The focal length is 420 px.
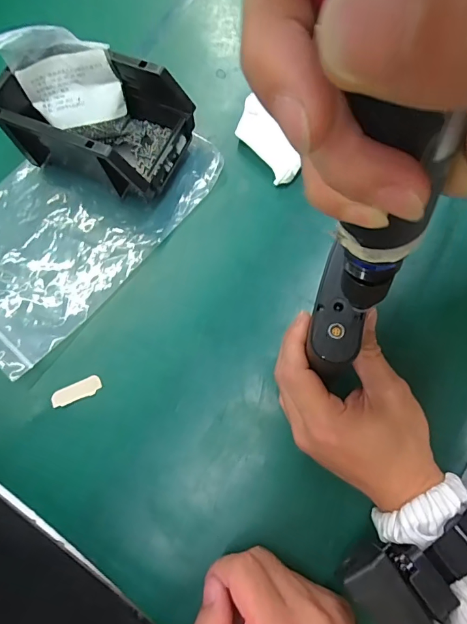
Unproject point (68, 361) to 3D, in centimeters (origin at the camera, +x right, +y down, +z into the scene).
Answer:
(-13.9, 4.3, 35.3)

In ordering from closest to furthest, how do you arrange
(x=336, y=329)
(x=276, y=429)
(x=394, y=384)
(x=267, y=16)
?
1. (x=267, y=16)
2. (x=336, y=329)
3. (x=394, y=384)
4. (x=276, y=429)

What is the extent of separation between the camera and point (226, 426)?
0.328m

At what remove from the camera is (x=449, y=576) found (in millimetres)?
230

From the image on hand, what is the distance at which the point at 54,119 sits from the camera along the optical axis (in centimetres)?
40.7

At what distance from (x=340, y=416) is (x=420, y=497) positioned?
68 mm

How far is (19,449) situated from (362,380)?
0.269 m

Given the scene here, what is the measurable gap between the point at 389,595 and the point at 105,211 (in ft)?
1.230

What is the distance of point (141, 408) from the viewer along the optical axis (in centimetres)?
33.8

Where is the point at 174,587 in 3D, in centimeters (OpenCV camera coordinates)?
(-4.2, 19.6, 29.2)

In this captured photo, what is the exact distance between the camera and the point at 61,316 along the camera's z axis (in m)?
0.367

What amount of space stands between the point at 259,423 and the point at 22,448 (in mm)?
189

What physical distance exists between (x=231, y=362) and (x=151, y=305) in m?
0.087

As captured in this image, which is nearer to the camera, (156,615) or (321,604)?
(321,604)

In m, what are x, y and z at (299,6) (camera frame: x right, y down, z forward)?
(0.014, -0.064, 0.089)

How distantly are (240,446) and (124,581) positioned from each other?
0.407ft

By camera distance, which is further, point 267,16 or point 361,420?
point 361,420

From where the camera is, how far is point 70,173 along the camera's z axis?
0.423 metres

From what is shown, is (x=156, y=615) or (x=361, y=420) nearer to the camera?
(x=361, y=420)

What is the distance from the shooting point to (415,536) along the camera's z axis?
23.7cm

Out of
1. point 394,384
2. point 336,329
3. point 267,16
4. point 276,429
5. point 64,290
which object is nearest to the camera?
point 267,16

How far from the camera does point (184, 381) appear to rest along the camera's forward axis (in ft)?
1.129

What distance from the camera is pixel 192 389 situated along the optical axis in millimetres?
341
